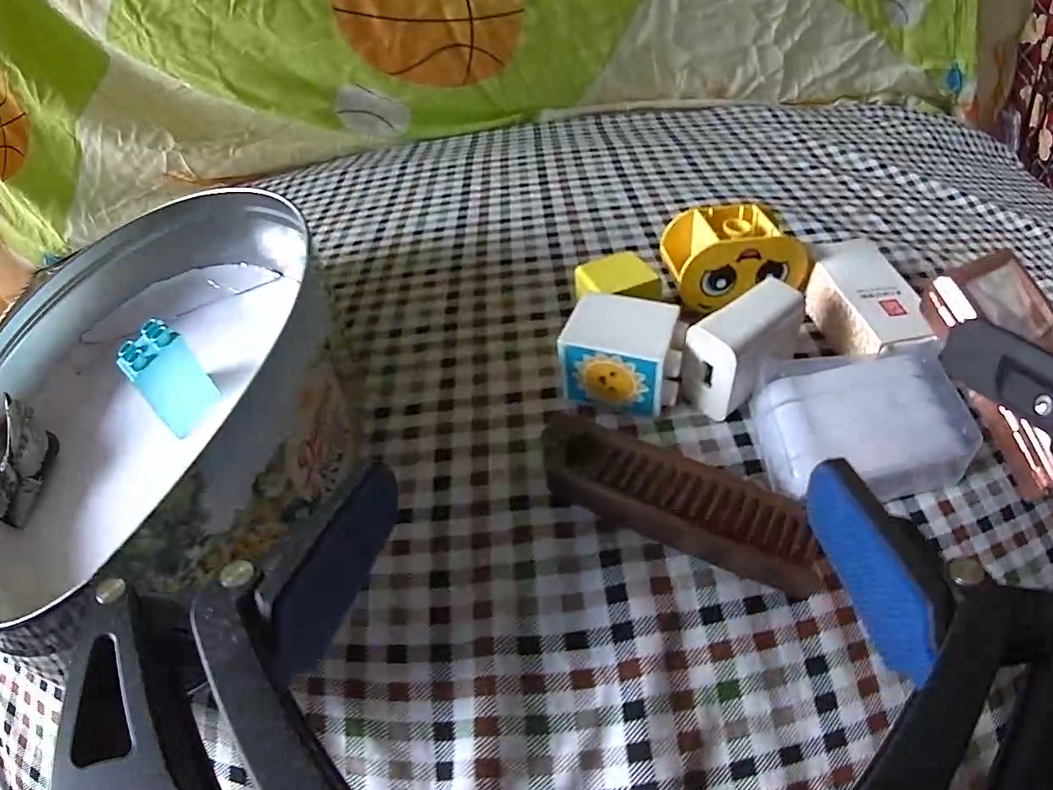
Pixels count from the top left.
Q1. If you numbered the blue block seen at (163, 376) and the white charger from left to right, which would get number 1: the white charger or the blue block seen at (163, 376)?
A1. the blue block

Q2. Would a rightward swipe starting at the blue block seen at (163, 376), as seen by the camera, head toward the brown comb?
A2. yes

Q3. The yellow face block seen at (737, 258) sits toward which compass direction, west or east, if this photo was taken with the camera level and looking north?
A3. east

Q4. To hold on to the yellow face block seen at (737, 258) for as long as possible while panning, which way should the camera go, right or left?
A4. right

